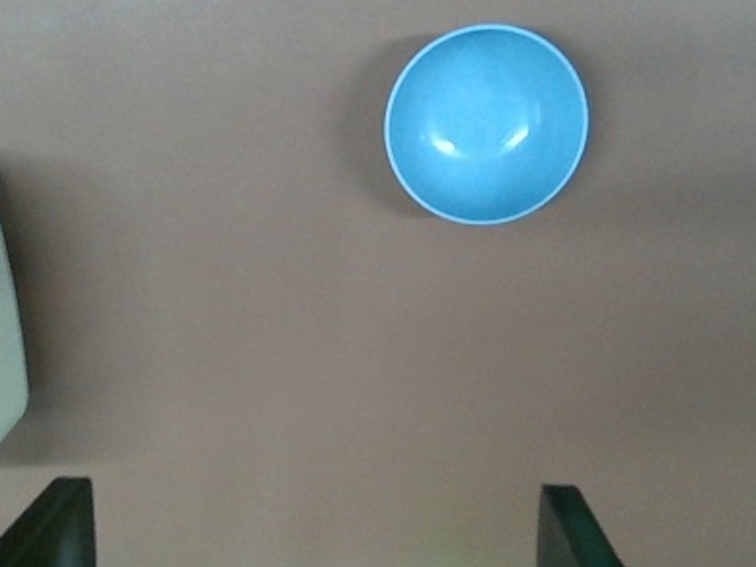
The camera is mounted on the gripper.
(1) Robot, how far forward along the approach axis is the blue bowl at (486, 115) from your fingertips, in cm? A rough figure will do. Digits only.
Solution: 39
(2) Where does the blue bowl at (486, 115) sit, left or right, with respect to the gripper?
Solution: right
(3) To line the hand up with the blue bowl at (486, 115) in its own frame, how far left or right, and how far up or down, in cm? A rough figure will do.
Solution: right 10, then up 12
